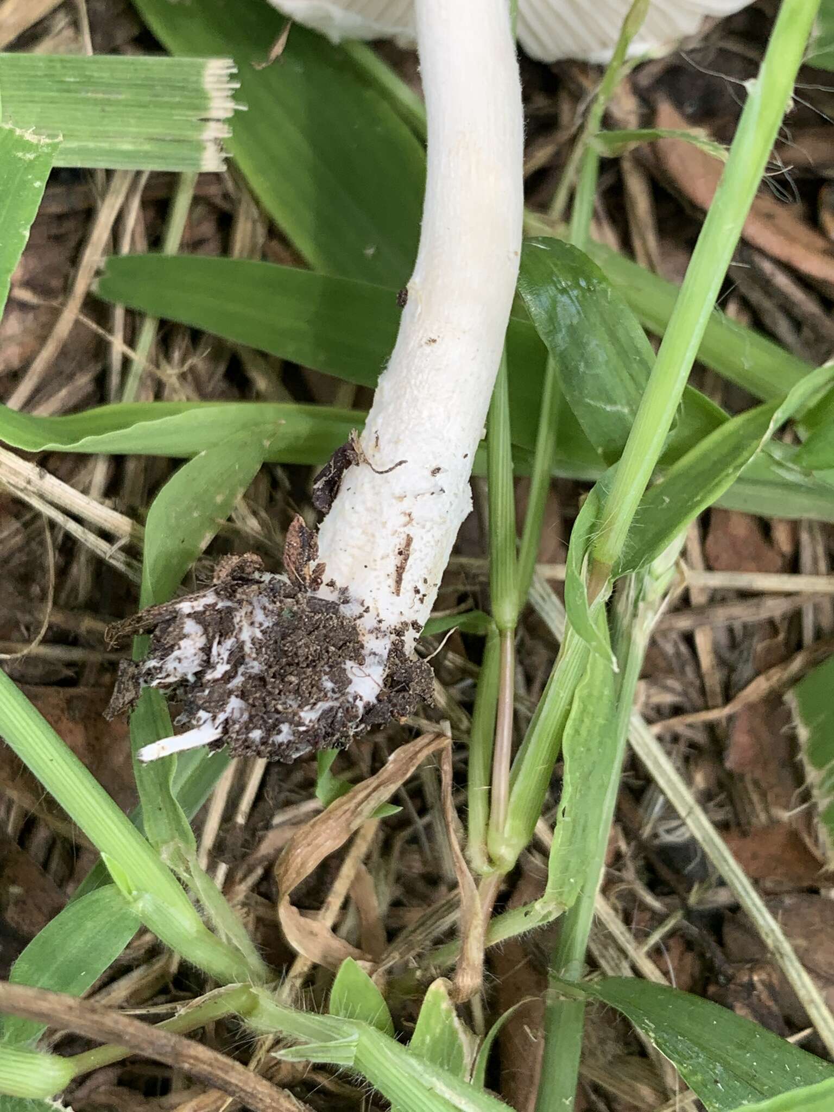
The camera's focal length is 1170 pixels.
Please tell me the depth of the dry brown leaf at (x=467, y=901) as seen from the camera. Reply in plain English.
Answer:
Close to 4.9 inches.
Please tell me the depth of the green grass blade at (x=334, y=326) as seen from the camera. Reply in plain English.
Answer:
Close to 5.7 inches.
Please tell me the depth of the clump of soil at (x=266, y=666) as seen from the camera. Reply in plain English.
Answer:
Close to 4.8 inches.
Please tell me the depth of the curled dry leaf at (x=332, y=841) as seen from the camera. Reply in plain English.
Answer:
Close to 5.1 inches.
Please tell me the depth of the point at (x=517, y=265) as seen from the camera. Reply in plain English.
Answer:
Close to 5.2 inches.
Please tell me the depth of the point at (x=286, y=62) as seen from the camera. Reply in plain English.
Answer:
Close to 5.9 inches.
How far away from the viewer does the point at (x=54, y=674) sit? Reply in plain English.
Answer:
Around 5.5 inches.
